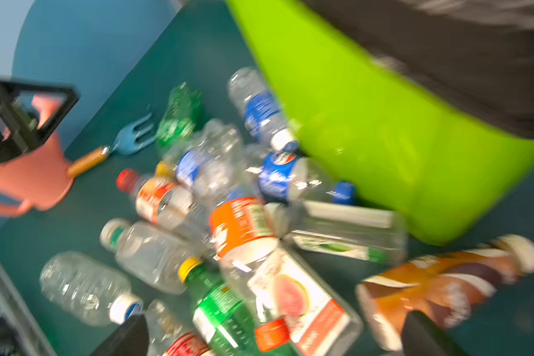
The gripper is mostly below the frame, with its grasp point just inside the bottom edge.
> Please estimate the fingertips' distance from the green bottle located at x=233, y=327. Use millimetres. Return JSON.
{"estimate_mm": 213}
